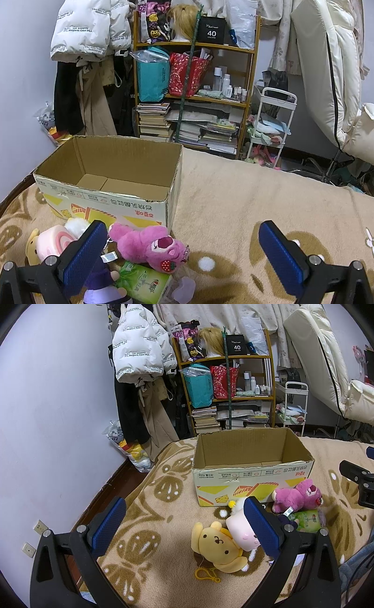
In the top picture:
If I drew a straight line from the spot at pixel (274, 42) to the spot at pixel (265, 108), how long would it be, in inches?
Just about 19.3 in.
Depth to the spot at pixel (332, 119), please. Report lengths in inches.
Depth: 23.1 in.
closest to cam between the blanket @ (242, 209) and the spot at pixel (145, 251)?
The spot at pixel (145, 251) is closest.
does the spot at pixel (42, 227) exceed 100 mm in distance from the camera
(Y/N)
Y.
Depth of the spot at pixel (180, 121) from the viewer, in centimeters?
98.9 cm, roughly.
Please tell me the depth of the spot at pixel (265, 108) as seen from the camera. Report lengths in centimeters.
Looks like 105.5 cm.
